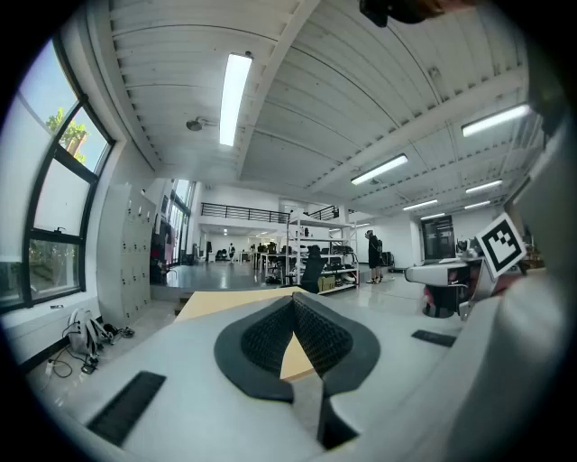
The point at (290, 134) nearer to the lens than the point at (300, 235)? (yes/no)
=> yes
depth of the point at (317, 185)
I need it in cm.
=> around 314 cm
Of the point at (235, 293) and the point at (254, 151), is the latter farther from the camera? (yes/no)
=> yes
Please report the distance between the lens and the point at (231, 123). I need it in cm.
=> around 118 cm
For the log: distance between the point at (235, 293) and the point at (300, 235), in cm?
=> around 192 cm
how far the point at (254, 151) from the point at (231, 123)
I need it in cm.
=> around 92 cm
What's the z-distance of the point at (234, 143) from the camera, in cm?
=> around 186 cm
